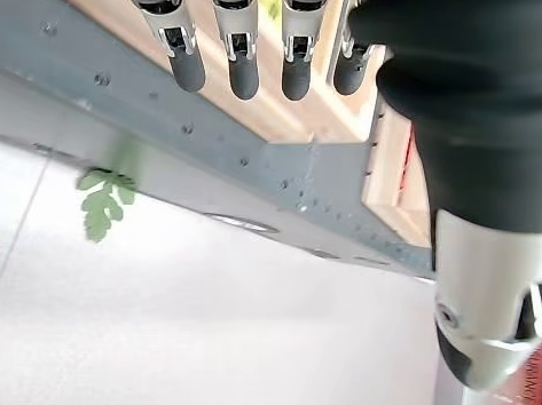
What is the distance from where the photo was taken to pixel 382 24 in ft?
0.201

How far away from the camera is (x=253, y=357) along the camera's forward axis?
1.085 meters

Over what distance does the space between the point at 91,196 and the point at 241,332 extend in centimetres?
58.1

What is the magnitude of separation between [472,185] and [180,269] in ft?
2.804

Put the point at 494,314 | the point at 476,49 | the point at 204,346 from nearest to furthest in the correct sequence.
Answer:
the point at 476,49
the point at 494,314
the point at 204,346

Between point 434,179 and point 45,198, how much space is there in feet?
2.304

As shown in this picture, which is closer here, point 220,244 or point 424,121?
point 424,121

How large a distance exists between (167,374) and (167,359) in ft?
0.118

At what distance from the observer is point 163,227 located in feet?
2.699

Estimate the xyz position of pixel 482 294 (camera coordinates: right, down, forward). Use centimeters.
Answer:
(5.4, 2.3, 8.9)

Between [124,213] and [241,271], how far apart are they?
0.395 metres

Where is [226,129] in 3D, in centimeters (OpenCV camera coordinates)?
(-4.7, -7.7, 38.4)

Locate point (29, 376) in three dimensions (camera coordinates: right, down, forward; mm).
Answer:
(-420, 305, 639)

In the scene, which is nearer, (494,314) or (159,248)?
(494,314)

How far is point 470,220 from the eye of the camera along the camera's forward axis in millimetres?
77

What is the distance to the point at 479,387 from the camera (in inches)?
4.51

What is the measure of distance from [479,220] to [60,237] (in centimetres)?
72.2

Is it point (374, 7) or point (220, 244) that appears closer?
point (374, 7)

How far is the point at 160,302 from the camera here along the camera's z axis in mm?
831

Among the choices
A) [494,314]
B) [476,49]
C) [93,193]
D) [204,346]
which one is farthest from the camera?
[204,346]

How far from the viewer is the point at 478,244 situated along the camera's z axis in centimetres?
8.0

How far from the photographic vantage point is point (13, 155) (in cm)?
60.4

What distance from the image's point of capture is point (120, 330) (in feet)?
2.495
